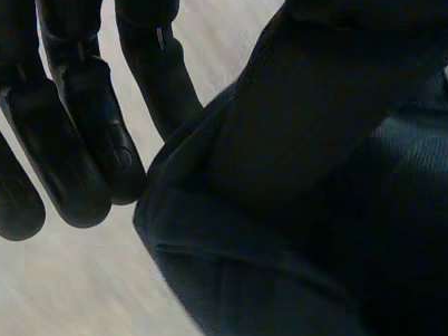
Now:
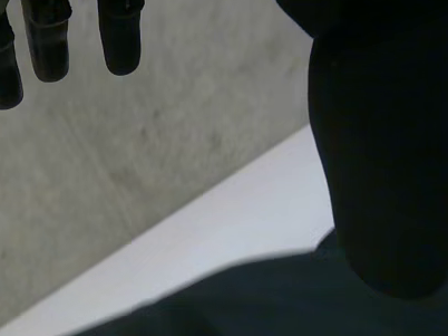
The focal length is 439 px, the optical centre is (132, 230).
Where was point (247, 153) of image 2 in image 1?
out of view
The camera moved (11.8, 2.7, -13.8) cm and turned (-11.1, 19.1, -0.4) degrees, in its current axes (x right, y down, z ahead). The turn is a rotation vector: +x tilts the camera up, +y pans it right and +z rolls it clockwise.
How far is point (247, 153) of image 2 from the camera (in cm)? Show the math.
Same point in image 1: out of view, so can't triangulate
Estimated depth ≈ 82.5 cm
